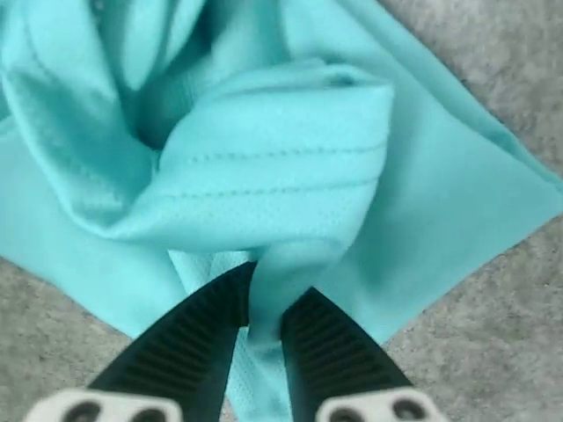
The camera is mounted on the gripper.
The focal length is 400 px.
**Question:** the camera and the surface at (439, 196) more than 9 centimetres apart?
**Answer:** Yep.

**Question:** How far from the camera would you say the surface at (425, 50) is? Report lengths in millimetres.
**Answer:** Around 110 millimetres.

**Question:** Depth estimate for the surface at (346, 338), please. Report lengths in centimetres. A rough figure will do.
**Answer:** Around 10 centimetres.

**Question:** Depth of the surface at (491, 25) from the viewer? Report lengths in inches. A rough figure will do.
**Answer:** Around 4 inches.

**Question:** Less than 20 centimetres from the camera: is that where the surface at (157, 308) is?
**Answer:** Yep.

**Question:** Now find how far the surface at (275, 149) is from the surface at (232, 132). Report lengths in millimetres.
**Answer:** Around 11 millimetres.

